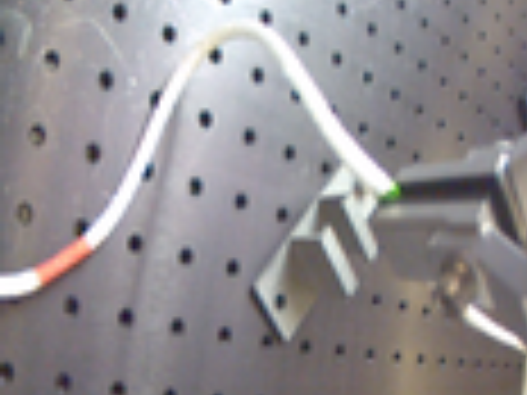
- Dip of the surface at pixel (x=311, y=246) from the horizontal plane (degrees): 85
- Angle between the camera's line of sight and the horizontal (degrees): 58
